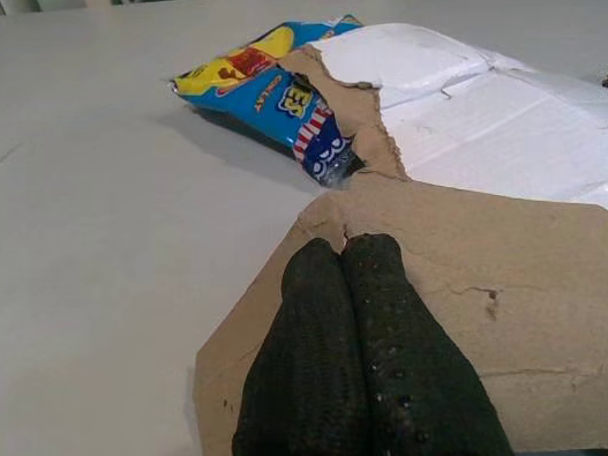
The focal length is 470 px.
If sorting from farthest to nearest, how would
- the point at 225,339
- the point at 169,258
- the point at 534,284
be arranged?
the point at 169,258
the point at 225,339
the point at 534,284

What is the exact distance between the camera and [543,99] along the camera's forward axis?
0.215 metres

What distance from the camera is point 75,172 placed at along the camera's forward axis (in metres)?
0.267

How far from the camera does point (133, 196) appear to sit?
24.0 cm

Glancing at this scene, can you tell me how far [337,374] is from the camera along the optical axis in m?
0.060

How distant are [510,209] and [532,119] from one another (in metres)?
0.092

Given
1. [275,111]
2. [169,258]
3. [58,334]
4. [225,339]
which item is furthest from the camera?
[275,111]

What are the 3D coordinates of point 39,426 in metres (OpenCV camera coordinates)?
(-0.081, 0.061, 0.141)

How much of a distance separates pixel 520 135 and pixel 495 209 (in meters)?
0.083

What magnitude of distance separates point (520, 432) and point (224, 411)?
0.243 ft

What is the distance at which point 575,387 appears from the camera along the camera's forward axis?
0.101m

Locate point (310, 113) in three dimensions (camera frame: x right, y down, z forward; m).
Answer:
(0.003, -0.057, 0.232)

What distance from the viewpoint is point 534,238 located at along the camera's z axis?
12.7 cm

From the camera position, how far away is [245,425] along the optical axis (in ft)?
0.204

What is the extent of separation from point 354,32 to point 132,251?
0.534ft

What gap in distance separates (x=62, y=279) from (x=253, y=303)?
10.8 centimetres

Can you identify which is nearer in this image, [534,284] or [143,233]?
[534,284]

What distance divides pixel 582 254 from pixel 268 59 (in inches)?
8.98

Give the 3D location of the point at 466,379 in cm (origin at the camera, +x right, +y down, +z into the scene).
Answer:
(2.2, 2.1, 6.3)

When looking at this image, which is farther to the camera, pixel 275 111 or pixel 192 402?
pixel 275 111

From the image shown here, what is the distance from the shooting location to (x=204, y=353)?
143 millimetres

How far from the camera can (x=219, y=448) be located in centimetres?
12.3

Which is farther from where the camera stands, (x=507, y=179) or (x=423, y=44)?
(x=423, y=44)
